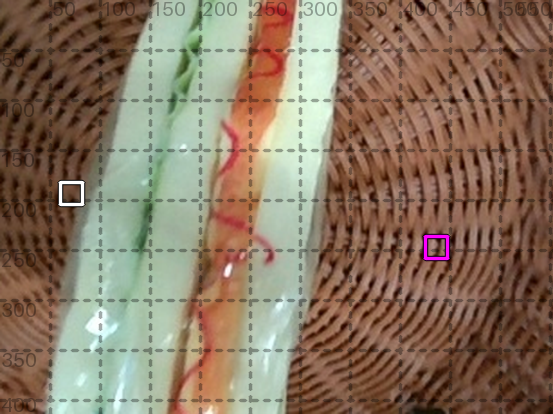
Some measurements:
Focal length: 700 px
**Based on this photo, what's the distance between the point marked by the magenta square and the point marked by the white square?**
12.5 cm

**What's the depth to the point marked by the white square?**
24.0 cm

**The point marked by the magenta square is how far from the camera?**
23.4 cm

